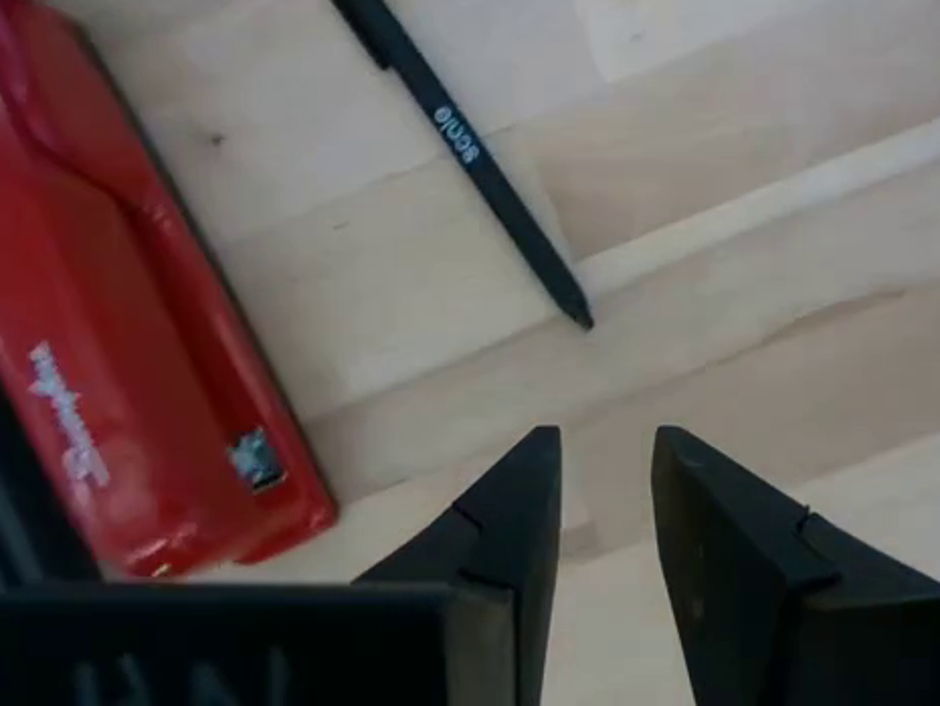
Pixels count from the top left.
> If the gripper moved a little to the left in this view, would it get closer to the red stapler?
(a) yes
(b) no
a
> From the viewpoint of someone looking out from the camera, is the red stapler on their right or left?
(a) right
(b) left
b
